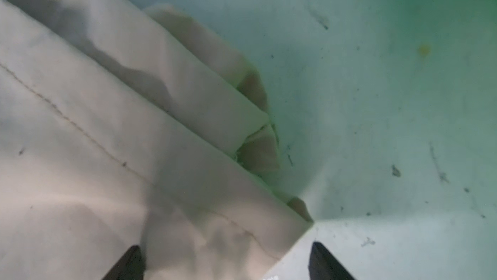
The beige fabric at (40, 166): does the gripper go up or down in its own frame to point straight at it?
Up
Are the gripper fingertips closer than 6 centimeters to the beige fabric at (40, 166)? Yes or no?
No
